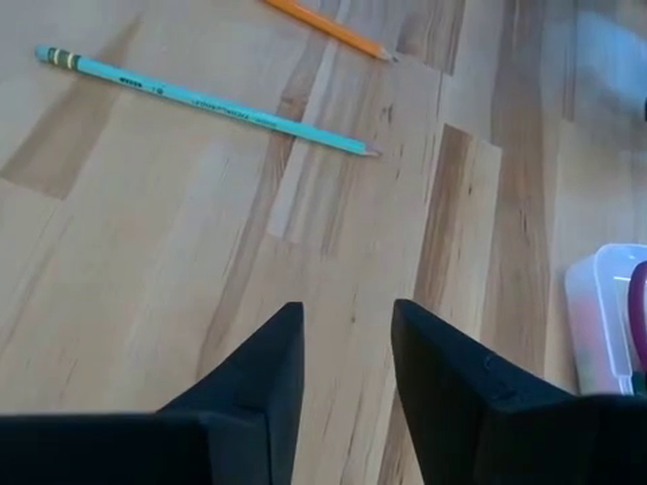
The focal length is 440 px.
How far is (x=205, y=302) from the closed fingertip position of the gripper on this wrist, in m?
0.112

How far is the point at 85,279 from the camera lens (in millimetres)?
189

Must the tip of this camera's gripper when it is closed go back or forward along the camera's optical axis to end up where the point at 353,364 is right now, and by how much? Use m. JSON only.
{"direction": "forward", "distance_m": 0.108}

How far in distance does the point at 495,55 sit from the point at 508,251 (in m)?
0.146

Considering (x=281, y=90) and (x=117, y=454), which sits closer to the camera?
(x=117, y=454)

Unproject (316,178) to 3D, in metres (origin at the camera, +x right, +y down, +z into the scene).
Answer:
(-0.004, -0.035, 0.241)

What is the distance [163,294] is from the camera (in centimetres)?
19.8

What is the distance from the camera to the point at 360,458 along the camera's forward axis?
0.672ft

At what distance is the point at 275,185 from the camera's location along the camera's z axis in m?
0.232

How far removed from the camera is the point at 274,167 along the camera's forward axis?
235 mm

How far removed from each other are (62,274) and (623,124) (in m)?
0.386

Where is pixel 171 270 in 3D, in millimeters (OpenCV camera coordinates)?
(-71, 13, 202)

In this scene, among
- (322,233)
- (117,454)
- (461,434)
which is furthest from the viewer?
(322,233)

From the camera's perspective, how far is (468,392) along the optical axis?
64mm

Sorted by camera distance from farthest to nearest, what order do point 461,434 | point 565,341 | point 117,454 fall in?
point 565,341 → point 461,434 → point 117,454

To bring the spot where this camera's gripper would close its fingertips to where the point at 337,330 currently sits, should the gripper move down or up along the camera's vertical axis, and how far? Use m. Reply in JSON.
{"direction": "down", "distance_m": 0.025}

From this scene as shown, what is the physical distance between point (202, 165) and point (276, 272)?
0.067m

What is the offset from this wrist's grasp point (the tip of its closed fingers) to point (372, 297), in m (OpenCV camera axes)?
(0.020, 0.010, 0.122)

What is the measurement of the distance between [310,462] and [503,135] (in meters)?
0.233

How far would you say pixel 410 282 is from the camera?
0.789 feet

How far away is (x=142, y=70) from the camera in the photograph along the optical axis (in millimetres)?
227

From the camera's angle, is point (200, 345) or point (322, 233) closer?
point (200, 345)

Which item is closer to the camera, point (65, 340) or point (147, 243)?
point (65, 340)

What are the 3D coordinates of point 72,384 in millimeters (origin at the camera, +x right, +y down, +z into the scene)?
(-105, 59, 176)

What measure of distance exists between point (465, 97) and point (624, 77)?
0.524ft

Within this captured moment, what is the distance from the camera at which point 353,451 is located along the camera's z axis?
0.205 m
